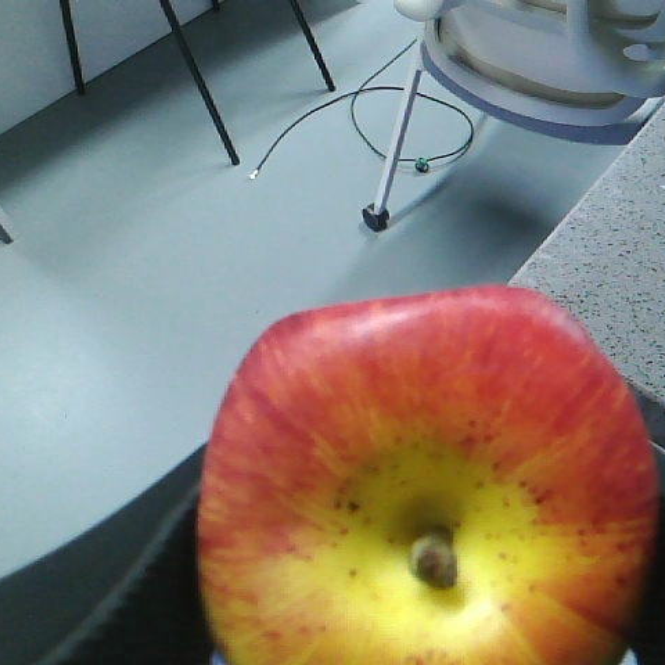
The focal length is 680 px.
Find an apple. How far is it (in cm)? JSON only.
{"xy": [428, 417], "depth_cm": 8.7}
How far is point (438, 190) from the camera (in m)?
1.592
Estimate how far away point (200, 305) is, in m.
1.394
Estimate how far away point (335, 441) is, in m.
0.086
